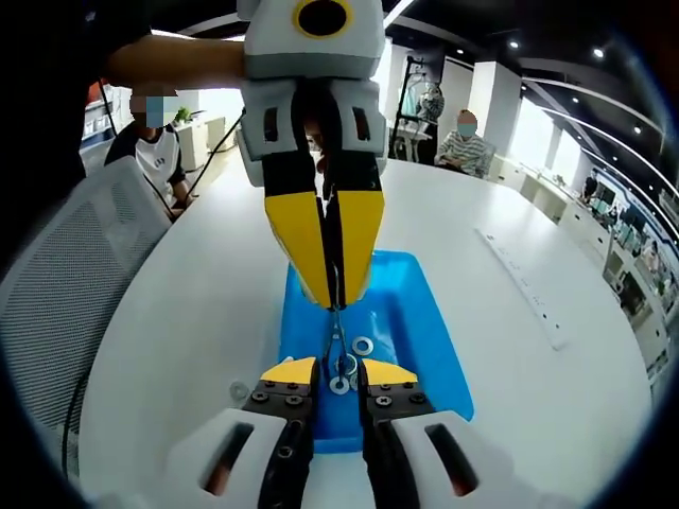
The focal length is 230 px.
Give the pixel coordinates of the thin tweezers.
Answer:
[336,331]

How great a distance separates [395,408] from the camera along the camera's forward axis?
2.61 inches

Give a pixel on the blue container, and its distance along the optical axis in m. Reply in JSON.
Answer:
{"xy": [431, 356], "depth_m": 0.159}

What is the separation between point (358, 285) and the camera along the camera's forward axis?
9.0 centimetres

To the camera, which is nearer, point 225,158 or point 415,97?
point 415,97

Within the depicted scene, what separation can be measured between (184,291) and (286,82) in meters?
0.23

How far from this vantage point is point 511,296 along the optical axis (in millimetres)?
259

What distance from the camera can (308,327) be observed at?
201 millimetres

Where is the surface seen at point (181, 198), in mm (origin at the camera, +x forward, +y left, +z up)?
(759, 682, 261)

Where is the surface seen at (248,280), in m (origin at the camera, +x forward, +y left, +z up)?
(0.237, 0.104, -0.024)

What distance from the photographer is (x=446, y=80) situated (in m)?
2.73

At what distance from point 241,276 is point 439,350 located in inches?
8.57

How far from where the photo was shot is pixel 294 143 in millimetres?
91

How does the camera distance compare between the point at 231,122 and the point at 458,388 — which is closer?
the point at 458,388

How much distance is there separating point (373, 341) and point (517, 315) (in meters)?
0.21

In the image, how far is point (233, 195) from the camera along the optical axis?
39.8 cm

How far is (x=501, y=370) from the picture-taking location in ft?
0.56

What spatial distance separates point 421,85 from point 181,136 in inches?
115.31

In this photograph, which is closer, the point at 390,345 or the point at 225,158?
the point at 390,345
